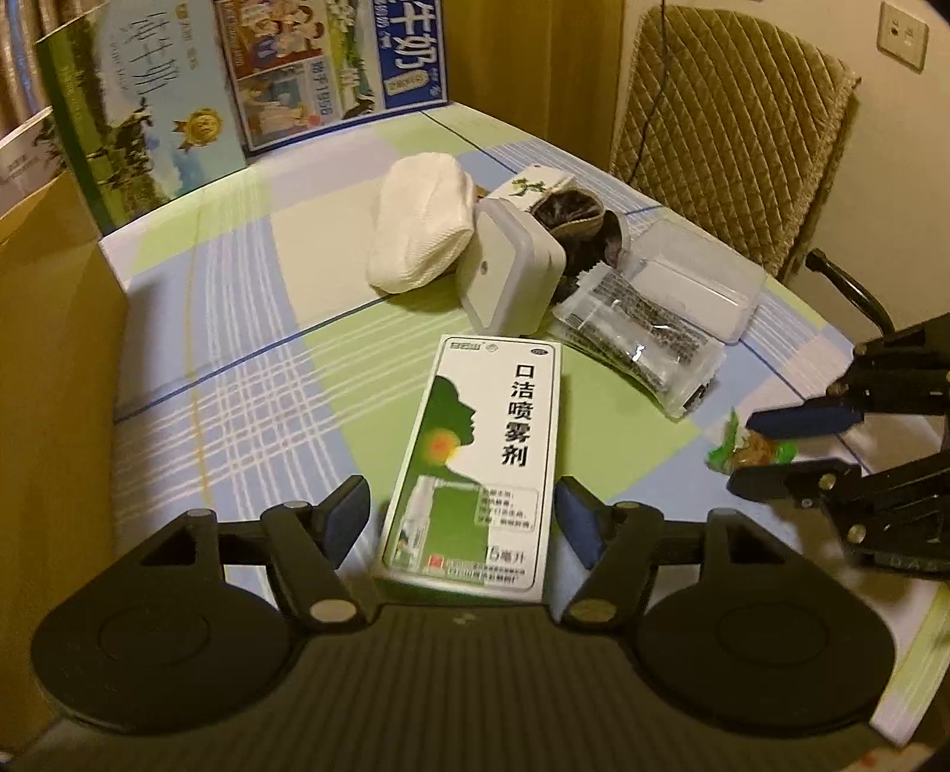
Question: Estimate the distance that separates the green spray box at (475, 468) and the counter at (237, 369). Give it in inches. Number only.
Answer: 6.7

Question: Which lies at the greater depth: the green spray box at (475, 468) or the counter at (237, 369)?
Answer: counter

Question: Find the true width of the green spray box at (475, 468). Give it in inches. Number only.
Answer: 2.0

